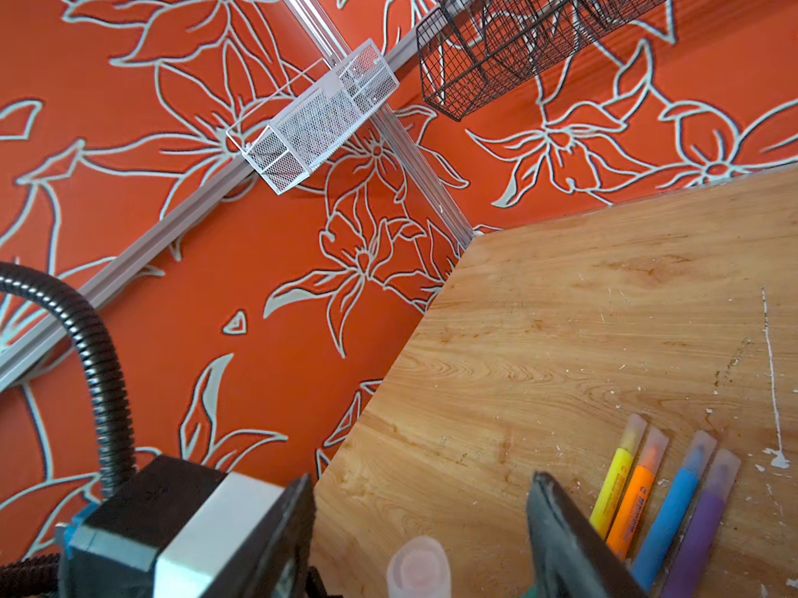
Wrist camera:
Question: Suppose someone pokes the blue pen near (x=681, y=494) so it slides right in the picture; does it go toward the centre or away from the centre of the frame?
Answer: away from the centre

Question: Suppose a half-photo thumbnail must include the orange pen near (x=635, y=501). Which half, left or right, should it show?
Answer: right

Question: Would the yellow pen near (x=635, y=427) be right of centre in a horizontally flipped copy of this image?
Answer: no

